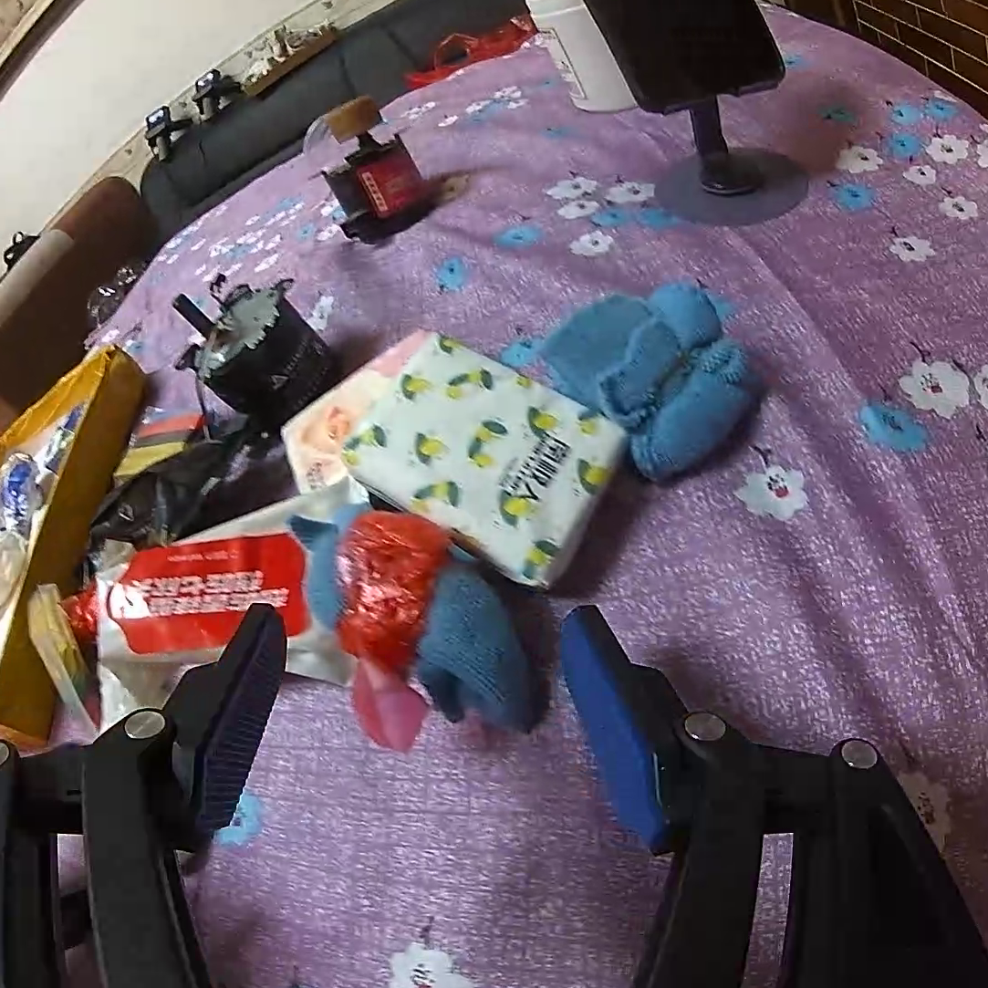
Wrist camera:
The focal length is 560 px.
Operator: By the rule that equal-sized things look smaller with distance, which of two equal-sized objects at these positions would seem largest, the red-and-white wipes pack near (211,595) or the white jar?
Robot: the red-and-white wipes pack
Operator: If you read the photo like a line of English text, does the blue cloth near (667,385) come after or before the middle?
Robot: after
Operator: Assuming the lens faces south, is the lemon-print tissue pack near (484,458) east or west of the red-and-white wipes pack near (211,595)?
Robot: west
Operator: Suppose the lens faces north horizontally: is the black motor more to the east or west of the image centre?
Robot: west
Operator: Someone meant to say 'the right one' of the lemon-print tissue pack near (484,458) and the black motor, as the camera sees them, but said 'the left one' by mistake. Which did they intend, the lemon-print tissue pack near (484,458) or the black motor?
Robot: the lemon-print tissue pack
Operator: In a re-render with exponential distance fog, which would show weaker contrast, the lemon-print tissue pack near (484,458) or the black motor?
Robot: the black motor
